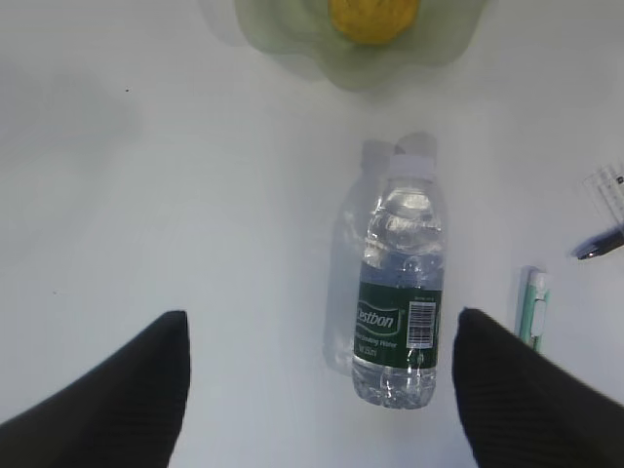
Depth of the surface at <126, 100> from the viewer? 14.5 in.
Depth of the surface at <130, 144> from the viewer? 14.5 in.
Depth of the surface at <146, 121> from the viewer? 14.5 in.
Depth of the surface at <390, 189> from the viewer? 14.3 in.
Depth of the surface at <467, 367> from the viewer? 4.3 in.
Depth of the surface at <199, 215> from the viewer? 14.6 in.
